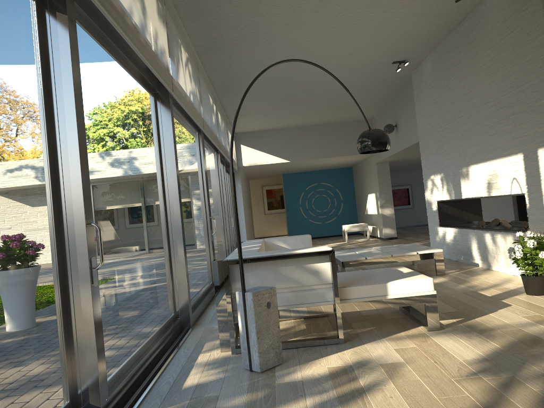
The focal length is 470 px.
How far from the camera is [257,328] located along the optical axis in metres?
2.79

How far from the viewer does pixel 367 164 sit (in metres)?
12.9

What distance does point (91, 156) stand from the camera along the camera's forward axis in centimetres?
254

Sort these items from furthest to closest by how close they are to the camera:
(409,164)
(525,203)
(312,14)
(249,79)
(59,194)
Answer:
1. (409,164)
2. (525,203)
3. (249,79)
4. (312,14)
5. (59,194)

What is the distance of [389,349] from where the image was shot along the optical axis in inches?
117

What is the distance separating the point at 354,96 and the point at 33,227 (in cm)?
794

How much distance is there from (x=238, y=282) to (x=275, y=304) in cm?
48

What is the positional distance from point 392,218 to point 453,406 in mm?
9958

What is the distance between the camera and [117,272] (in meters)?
2.76

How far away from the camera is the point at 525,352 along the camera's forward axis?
268 centimetres

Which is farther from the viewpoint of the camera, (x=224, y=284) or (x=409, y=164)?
(x=409, y=164)

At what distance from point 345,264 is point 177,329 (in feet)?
7.78

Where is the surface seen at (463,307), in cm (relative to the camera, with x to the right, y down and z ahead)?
(158, 91, 389)

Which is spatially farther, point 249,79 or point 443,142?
point 249,79

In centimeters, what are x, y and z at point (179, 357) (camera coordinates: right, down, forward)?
(-64, 111, 327)

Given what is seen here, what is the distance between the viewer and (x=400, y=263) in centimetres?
705

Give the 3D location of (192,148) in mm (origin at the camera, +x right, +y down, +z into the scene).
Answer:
(-919, -572, 5449)

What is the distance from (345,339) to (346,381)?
81 cm

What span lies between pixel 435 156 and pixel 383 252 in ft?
6.83

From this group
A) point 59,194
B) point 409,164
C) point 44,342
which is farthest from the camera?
point 409,164

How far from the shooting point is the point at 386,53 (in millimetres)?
6753

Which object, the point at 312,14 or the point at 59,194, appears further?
the point at 312,14

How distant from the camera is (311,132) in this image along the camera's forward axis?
1187cm
